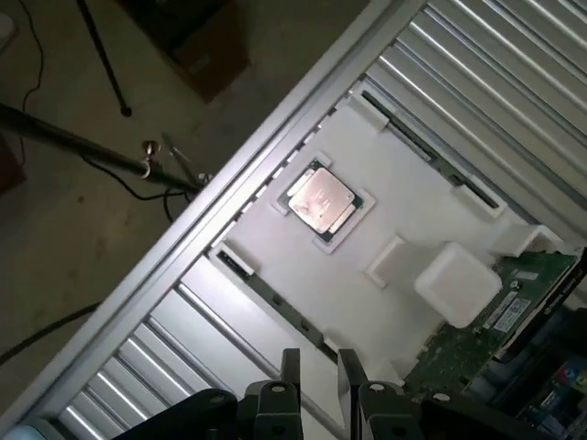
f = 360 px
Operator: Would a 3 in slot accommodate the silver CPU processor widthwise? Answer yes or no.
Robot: yes
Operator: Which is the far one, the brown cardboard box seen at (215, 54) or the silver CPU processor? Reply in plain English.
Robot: The brown cardboard box is deeper.
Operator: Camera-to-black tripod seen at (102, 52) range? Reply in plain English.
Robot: It's 38.2 in away.
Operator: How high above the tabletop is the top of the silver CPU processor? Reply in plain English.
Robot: It reaches 0.9 in.
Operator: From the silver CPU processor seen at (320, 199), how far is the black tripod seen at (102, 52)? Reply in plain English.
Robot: Straight line: 38.6 in.
